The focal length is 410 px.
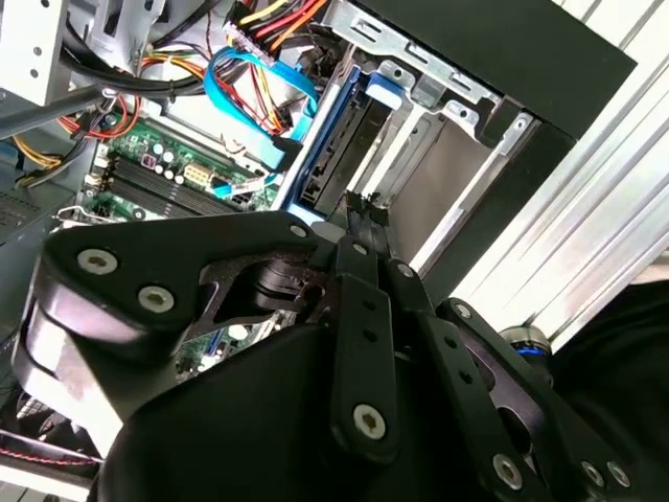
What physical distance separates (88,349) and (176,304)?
1.5cm

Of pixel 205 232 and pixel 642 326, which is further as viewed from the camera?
pixel 642 326

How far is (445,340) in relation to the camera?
0.10 meters

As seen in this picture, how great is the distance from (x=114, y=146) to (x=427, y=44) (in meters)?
0.28

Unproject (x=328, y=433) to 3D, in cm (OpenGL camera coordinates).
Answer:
(-0.1, -2.8, -6.2)

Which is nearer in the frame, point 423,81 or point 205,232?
point 205,232

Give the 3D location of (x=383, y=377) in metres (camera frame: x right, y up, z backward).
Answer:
(0.009, -0.023, -0.075)

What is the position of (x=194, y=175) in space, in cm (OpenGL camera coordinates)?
(-11.4, 6.1, -34.2)

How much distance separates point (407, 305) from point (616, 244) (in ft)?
1.27

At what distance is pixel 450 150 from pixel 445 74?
13.0 centimetres

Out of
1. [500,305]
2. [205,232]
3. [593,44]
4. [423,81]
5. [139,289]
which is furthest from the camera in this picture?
[500,305]

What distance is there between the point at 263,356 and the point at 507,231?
14.51 inches

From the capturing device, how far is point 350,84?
19.4 cm

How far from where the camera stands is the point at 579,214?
385mm

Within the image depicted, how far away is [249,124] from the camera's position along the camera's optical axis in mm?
158

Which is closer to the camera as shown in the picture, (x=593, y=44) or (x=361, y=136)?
(x=593, y=44)

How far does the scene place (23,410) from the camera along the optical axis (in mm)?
338

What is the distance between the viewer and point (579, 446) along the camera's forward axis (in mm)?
87

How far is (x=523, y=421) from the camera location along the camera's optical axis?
10.0cm

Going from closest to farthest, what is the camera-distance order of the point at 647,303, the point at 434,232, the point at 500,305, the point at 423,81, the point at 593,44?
the point at 593,44
the point at 423,81
the point at 434,232
the point at 500,305
the point at 647,303

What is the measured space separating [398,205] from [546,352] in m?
0.24

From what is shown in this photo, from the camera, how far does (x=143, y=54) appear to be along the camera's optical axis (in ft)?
0.88

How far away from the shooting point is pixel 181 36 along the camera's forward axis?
1.019 feet
